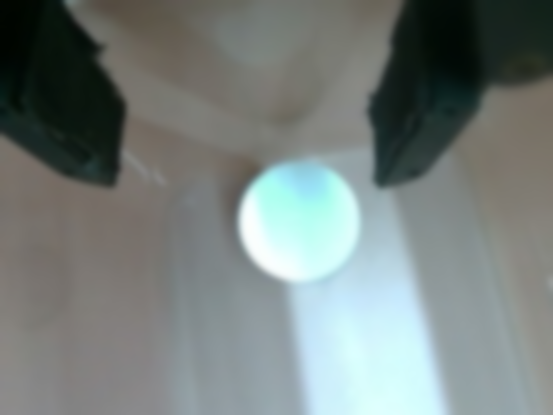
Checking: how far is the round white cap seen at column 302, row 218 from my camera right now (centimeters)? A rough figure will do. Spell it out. fourteen centimetres
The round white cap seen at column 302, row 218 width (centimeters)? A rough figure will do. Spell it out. four centimetres
